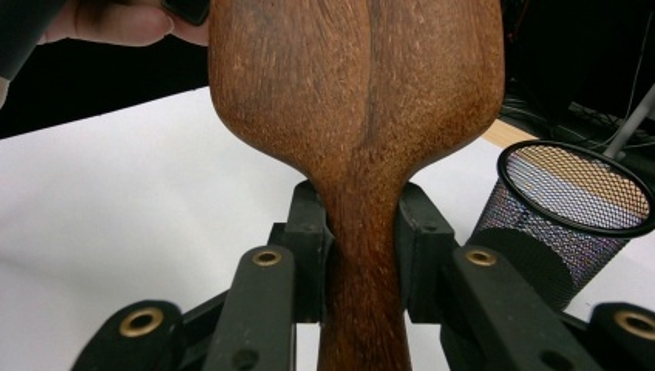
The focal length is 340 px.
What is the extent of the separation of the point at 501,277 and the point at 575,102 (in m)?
2.12

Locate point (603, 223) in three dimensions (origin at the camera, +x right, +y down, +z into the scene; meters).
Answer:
(0.184, 0.026, 0.222)

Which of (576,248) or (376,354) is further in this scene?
(576,248)

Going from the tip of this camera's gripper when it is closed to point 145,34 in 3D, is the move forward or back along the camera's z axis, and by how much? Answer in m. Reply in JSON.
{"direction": "forward", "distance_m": 0.026}

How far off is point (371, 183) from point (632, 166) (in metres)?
1.89

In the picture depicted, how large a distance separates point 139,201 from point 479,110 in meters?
0.33

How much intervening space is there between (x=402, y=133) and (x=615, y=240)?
0.587ft

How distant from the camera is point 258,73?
3.14 inches

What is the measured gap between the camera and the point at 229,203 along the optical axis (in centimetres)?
32.4

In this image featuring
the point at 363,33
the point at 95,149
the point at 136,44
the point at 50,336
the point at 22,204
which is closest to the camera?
the point at 363,33

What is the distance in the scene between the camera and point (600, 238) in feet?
0.60

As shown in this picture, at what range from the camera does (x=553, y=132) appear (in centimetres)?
160.6

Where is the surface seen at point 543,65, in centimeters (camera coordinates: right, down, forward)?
(101.8, -56.1, 156.8)

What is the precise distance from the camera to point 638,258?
28.5 centimetres

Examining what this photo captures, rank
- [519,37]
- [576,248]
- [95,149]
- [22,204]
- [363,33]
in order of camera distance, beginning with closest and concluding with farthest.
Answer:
1. [363,33]
2. [576,248]
3. [22,204]
4. [95,149]
5. [519,37]

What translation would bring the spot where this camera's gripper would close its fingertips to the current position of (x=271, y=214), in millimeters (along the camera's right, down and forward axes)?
(-61, 21, 202)

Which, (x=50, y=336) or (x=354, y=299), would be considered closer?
(x=354, y=299)

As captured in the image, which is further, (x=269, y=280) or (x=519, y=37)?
(x=519, y=37)

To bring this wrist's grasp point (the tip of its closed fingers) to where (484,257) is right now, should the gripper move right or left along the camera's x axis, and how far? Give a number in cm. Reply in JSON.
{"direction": "right", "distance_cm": 2.3}

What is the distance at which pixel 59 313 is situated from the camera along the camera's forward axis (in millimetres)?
235

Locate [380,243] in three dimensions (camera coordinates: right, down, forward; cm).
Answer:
(1.3, 1.4, 7.9)

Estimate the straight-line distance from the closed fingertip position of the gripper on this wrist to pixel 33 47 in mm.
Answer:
123

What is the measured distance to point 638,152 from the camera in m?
1.53

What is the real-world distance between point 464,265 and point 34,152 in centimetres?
46.8

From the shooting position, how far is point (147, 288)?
252mm

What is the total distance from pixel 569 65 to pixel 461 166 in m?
1.41

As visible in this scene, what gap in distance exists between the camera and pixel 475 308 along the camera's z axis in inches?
2.22
